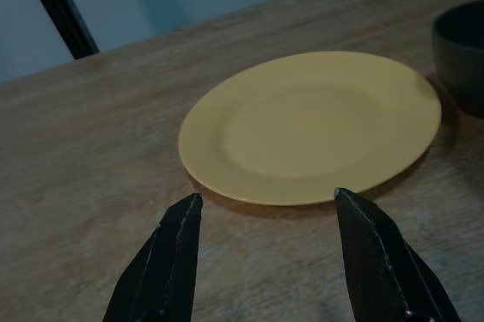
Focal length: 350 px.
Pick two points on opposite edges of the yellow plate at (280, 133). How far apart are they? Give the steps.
Real size ~ 19.7 cm
Edge pixels: (179, 154), (440, 102)
Size in pixels = sqrt((440 - 179)**2 + (154 - 102)**2) = 266 px
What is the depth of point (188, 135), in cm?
29.7
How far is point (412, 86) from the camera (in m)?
0.279
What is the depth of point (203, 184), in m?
0.242
